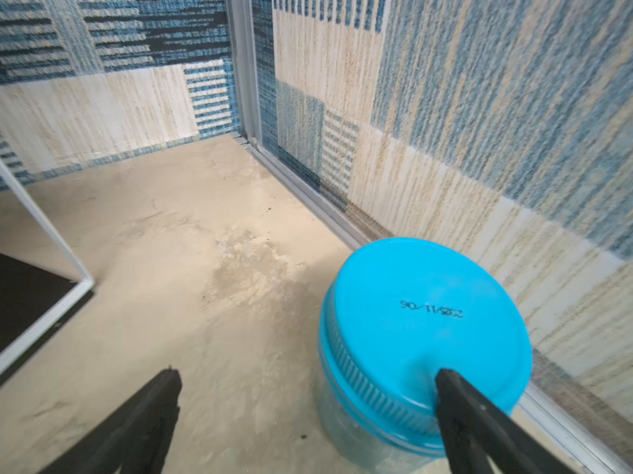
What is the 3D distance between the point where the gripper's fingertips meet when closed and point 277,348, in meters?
0.145

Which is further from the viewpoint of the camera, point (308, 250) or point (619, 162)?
point (308, 250)

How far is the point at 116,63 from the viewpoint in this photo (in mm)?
387

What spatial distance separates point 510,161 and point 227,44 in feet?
1.552

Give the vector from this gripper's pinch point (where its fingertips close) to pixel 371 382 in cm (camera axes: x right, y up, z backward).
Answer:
(2.4, -0.2, -0.8)

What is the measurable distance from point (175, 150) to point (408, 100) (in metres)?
0.381

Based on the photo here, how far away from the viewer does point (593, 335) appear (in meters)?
0.217

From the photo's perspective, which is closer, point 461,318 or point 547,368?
point 461,318

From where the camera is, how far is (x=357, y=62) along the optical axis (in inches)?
11.58

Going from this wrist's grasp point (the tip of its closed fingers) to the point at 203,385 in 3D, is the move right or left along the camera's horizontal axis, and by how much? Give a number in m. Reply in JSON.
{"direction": "left", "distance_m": 0.086}

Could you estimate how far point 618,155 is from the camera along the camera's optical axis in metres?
0.170

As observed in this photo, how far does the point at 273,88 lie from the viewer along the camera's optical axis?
17.95 inches

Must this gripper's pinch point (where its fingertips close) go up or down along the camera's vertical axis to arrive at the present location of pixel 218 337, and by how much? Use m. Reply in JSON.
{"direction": "down", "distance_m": 0.033}

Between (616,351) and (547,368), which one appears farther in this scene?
(547,368)

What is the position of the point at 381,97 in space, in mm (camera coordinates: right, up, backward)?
(69, 138, -284)

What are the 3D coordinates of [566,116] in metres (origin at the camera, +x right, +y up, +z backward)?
(0.164, 0.074, -0.180)

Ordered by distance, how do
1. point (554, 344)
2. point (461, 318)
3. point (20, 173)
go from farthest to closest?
1. point (20, 173)
2. point (554, 344)
3. point (461, 318)

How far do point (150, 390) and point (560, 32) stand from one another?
271 mm

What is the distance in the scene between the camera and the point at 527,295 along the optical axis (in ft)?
0.798

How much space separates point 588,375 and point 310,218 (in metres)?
0.294

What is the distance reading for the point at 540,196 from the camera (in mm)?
208

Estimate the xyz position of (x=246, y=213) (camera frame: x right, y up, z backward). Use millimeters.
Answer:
(-94, 30, -353)

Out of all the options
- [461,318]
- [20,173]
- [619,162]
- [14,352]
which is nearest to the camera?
[461,318]

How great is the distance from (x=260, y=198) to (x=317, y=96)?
15.4 cm

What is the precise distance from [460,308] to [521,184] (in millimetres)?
147

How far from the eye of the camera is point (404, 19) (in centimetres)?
23.6

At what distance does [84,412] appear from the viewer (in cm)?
18.8
